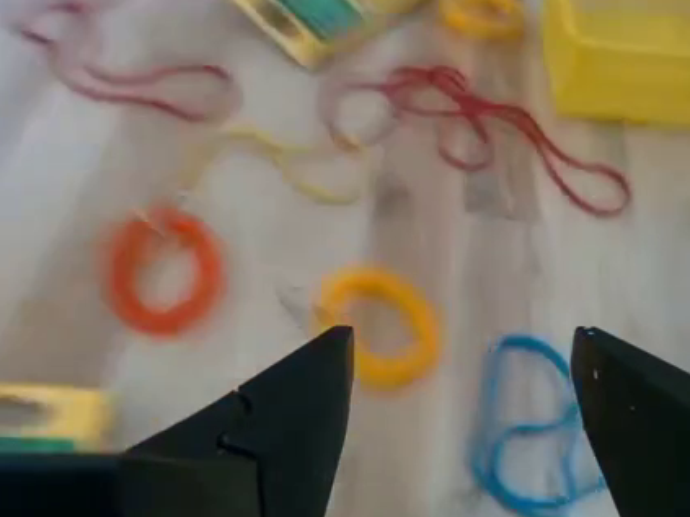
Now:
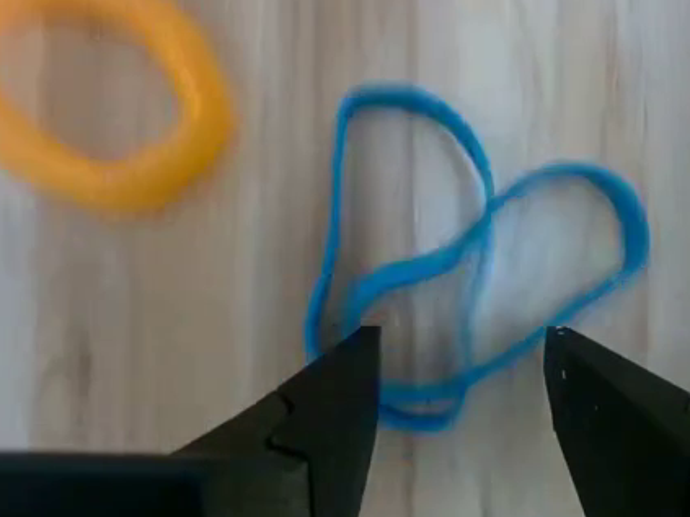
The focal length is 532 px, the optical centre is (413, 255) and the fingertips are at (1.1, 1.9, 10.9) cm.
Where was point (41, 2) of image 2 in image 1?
[363, 285]
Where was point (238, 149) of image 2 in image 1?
[443, 360]
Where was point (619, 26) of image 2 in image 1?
[635, 318]
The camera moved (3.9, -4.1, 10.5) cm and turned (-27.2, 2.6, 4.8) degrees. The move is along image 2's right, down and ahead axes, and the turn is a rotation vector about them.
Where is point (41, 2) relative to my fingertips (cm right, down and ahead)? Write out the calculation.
Match in image 1: (363, 285)
Lens distortion: small
Corrected for the turn = (363, 285) rotated by (27.2, -2.6, -4.8) degrees = (324, 24)
Parallax in x = 324 - 41 = 283 px
Pixels from centre = 324 - 413 = -89 px
Depth = (focal length * move right - pixels from centre * move ahead) / parallax = (532 * 3.9 - (-89) * 10.5) / 283 = (2074.8 - (-934.5)) / 283 = 3009.3 / 283 = 10.6 cm
Right of the camera = (x - centre x) * depth / focal length = (41 - 413) * 10.6 / 532 = -7.4 cm
Down from the camera = (y - centre y) * depth / focal length = (2 - 255) * 10.6 / 532 = -5.0 cm
From the fingertips = (right, down, depth) - fingertips = (-7.4, -5.0, 10.6) - (1.1, 1.9, 10.9) = (-8.5, -6.9, -0.3) cm
Between the fingers? no
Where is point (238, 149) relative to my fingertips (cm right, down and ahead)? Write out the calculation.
Match in image 1: (443, 360)
Lens distortion: small
Corrected for the turn = (443, 360) rotated by (27.2, -2.6, -4.8) degrees = (417, 100)
Parallax in x = 417 - 238 = 179 px
Pixels from centre = 417 - 413 = 4 px
Depth = (focal length * move right - pixels from centre * move ahead) / parallax = (532 * 3.9 - 4 * 10.5) / 179 = (2074.8 - 42) / 179 = 2032.8 / 179 = 11.4 cm
Right of the camera = (x - centre x) * depth / focal length = (238 - 413) * 11.4 / 532 = -3.8 cm
Down from the camera = (y - centre y) * depth / focal length = (149 - 255) * 11.4 / 532 = -2.3 cm
From the fingertips = (right, down, depth) - fingertips = (-3.8, -2.3, 11.4) - (1.1, 1.9, 10.9) = (-4.9, -4.2, 0.5) cm
Between the fingers? no
